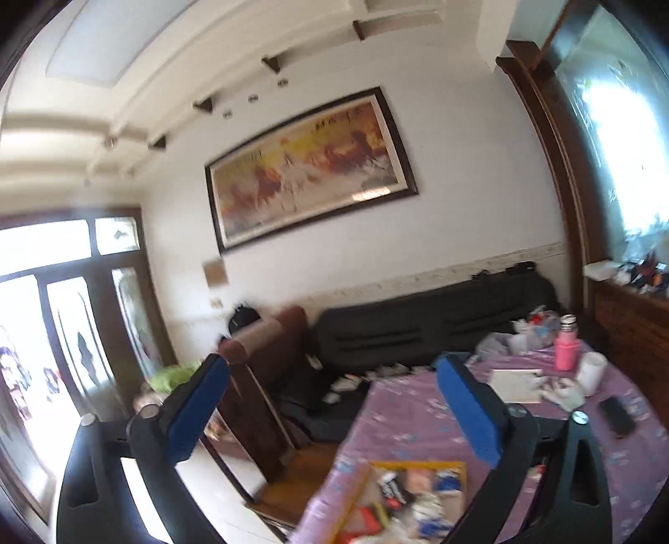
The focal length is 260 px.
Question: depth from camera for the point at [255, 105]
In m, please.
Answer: approx. 1.990 m

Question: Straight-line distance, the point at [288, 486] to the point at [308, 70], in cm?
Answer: approx. 273.1 cm

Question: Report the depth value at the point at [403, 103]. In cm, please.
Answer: approx. 165.0 cm

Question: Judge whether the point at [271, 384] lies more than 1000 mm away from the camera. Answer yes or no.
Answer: yes

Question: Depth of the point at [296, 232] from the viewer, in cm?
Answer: approx. 210.8 cm

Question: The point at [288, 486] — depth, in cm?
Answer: approx. 75.7 cm

